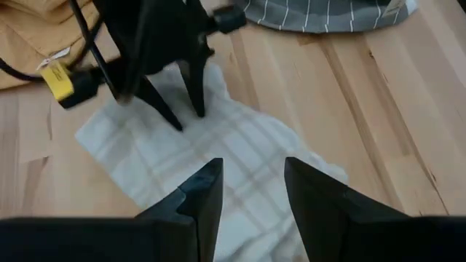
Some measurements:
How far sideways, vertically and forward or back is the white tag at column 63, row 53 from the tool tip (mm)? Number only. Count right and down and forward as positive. -243, -42, +243
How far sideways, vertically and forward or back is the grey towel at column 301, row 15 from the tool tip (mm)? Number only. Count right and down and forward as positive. +87, -91, +270
